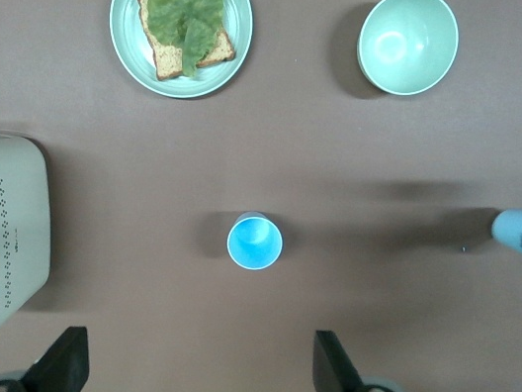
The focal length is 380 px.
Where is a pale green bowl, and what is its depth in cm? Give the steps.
Position in the image: (407, 39)
Endpoints: (366, 21), (451, 63)
Apparent span = sqrt((451 - 366)^2 + (63 - 21)^2) = 95 px
Physical span ≈ 13.2 cm
Depth = focal length * physical span / apparent span = 380 * 13.2 / 95 = 52.8 cm
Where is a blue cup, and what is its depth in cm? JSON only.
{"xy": [254, 241], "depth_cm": 61.3}
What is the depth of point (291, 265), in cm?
63.6
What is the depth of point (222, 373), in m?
0.68
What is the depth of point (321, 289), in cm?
64.6
